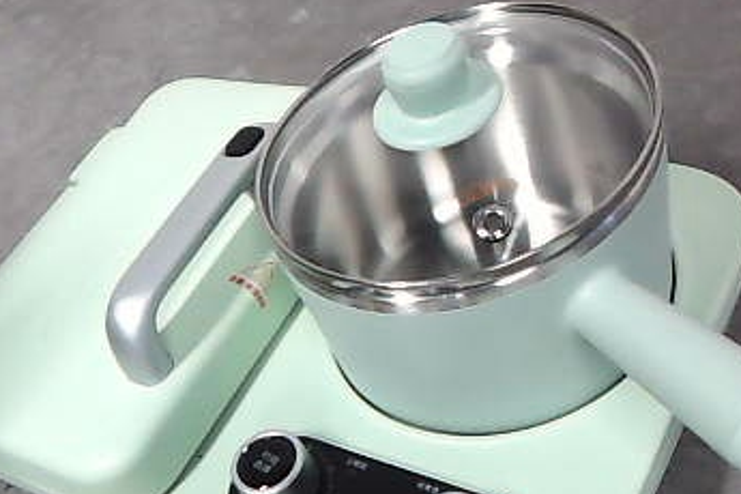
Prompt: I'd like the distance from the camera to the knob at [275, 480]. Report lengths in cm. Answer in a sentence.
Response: Relative to the camera, the knob at [275, 480] sits at a depth of 39.3 cm.

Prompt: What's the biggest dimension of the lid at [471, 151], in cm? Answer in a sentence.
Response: The physical length of the lid at [471, 151] comes to roughly 15.3 cm.

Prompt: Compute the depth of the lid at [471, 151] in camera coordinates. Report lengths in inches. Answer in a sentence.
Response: The lid at [471, 151] has a depth from the camera of 13.8 in.

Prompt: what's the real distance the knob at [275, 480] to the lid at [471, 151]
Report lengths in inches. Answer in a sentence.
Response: The estimated distance from the lid at [471, 151] to the knob at [275, 480] is 5.9 in.

